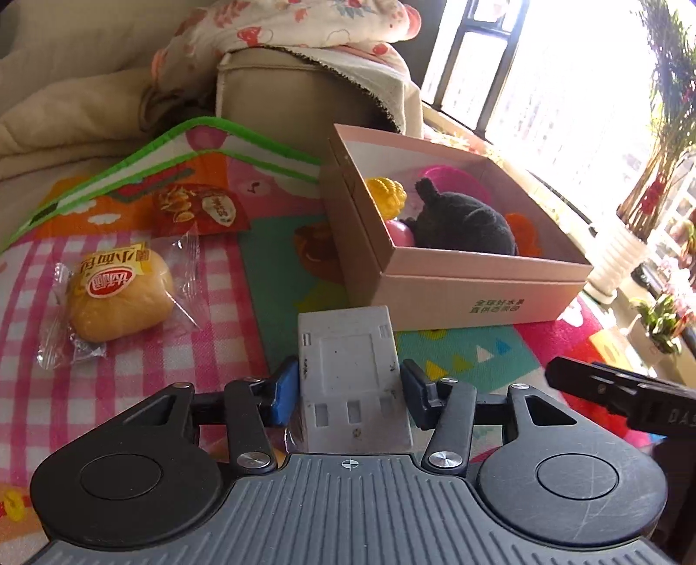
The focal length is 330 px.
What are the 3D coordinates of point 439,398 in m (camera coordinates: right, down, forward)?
(0.028, 0.034, 0.093)

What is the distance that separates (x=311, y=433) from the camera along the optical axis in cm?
10.9

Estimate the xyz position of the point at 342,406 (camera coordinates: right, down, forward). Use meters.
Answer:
(-0.002, 0.045, 0.118)

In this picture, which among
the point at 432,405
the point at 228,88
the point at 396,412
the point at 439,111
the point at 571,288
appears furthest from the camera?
the point at 439,111

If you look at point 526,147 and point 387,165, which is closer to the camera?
point 387,165

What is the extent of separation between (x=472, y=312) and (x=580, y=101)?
234.8 centimetres

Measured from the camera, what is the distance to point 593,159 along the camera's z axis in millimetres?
1562

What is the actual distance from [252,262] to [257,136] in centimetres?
18.6

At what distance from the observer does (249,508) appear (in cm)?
4.7

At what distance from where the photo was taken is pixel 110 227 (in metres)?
0.214

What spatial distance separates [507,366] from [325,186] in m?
0.217

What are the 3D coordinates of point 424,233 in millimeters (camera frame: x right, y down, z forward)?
(55, -39, 231)

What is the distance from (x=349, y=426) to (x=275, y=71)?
1.109ft

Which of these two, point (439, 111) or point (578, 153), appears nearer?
point (578, 153)

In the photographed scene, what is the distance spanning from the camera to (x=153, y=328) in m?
0.167

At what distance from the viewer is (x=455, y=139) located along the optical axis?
2232 mm

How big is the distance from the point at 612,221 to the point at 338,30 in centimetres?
146.5

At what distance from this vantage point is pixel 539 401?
76 mm

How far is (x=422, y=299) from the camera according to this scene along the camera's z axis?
0.614ft

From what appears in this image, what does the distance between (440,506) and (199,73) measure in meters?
0.473

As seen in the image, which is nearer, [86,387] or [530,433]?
[530,433]

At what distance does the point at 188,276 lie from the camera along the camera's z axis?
7.02 inches

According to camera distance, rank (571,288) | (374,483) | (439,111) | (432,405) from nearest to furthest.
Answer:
(374,483)
(432,405)
(571,288)
(439,111)
